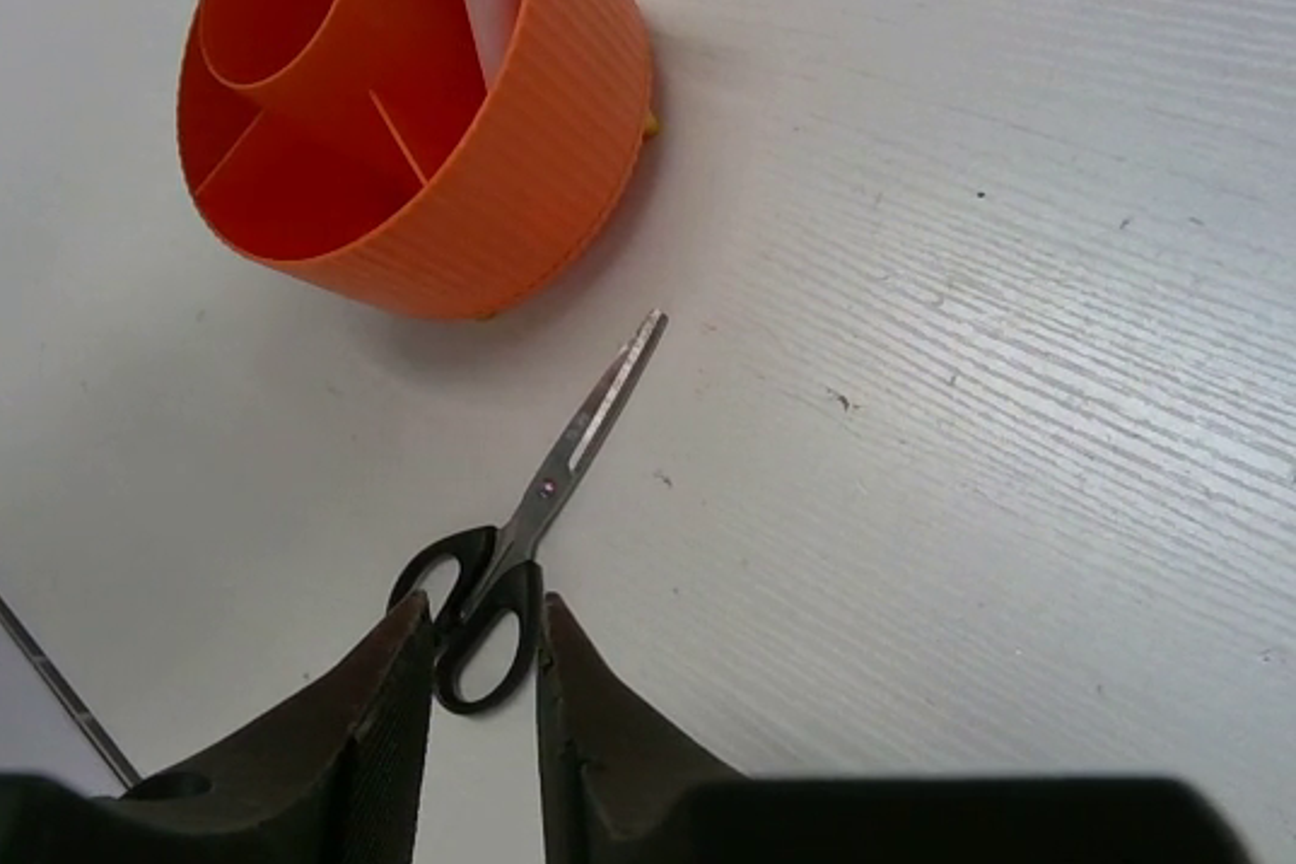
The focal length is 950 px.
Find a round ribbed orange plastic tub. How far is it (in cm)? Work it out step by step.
Position in the image: (355, 160)
Edges: (179, 115), (645, 115)
Size in pixels = 645 − 179 = 466 px
True size ≈ 16.0 cm
Depth = focal length × true size / size in pixels = 950 × 16.0 / 466 = 32.6 cm
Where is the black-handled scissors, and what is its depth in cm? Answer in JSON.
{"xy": [500, 582], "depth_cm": 33.8}
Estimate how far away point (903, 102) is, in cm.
28.2
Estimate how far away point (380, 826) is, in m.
0.101
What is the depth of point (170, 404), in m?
0.466
